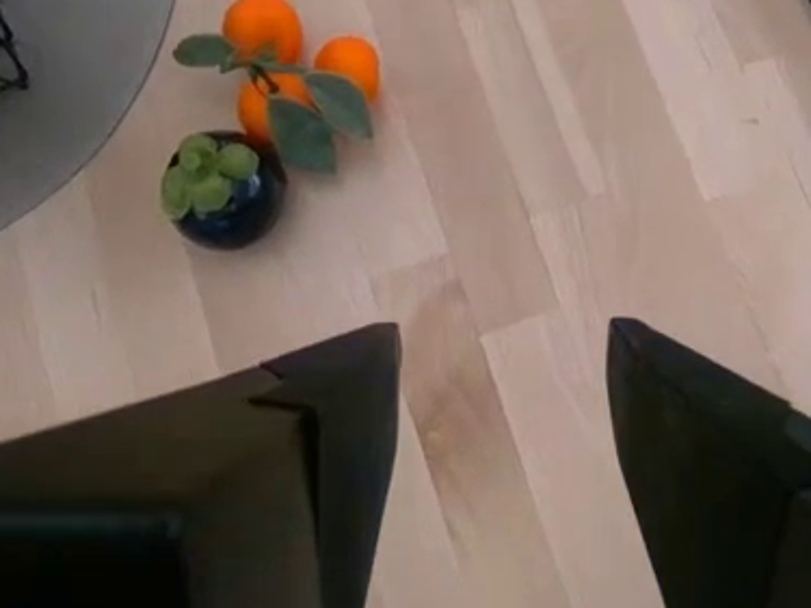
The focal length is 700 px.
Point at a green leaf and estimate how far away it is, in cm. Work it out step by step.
Location: (338, 98)
Edges: (324, 72), (361, 136)
Size in the image = sqrt((361 - 324)^2 + (136 - 72)^2) = 74 px
Actual size: about 3.6 cm
Distance = focal length * actual size / size in the image = 700 * 3.6 / 74 = 34.1 cm
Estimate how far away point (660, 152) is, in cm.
38.5
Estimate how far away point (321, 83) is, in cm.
35.0
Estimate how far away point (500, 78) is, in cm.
39.7
